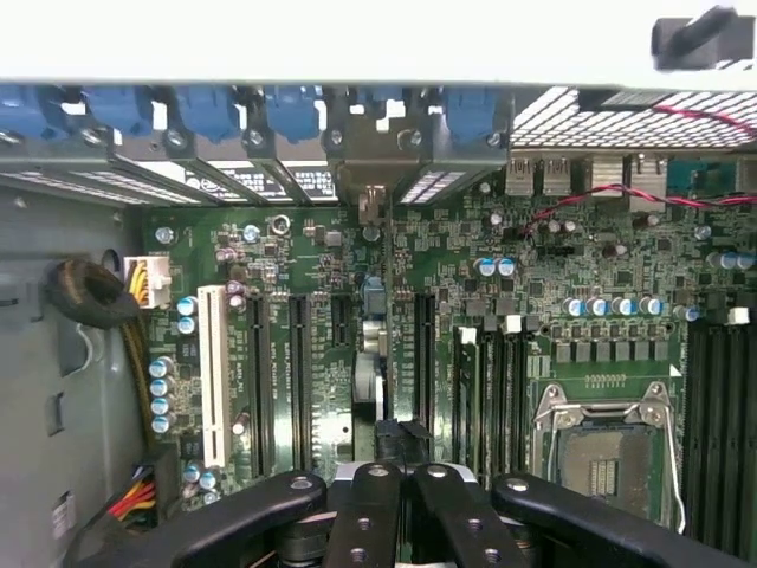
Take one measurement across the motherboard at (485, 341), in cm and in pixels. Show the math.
True size ≈ 30.4 cm
Edges: (149, 327), (746, 353)
Size in the image = √((746 - 149)² + (353 - 327)²) = 598 px
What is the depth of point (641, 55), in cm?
8.1
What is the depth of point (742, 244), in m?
0.240
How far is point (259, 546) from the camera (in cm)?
9.1
